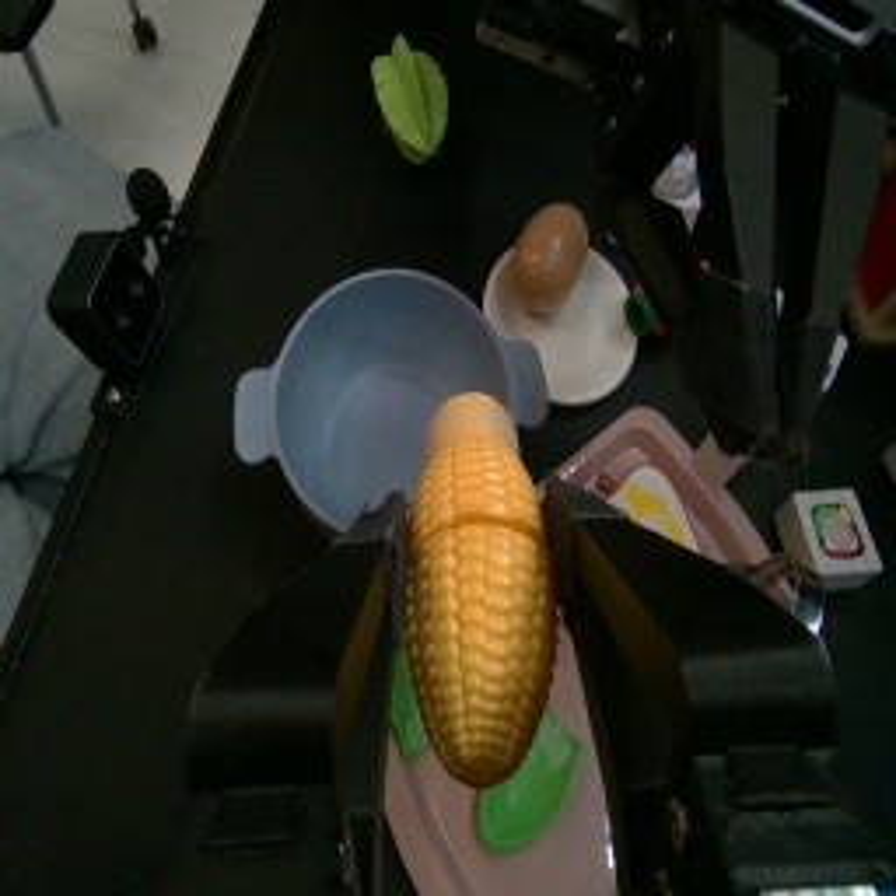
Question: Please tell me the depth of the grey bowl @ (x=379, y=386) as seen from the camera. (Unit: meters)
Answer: 0.325 meters

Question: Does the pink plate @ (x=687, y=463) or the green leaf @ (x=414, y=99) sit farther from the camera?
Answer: The green leaf

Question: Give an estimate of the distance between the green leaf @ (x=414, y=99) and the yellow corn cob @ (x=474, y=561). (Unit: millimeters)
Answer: 350 millimeters

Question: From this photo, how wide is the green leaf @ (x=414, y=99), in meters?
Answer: 0.050 meters

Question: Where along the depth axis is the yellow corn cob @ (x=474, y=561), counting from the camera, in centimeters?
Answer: 11.7 centimeters

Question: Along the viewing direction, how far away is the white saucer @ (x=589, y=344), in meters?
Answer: 0.345 meters

